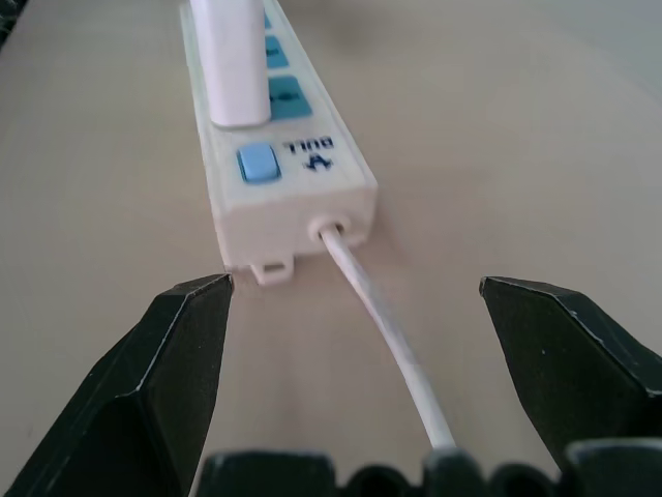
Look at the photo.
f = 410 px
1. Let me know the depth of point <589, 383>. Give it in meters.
about 0.066 m
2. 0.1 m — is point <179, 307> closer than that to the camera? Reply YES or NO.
YES
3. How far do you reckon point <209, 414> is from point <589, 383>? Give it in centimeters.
about 6.9 cm
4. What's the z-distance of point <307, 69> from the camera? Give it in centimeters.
about 19.1 cm
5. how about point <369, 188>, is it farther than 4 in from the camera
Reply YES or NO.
YES
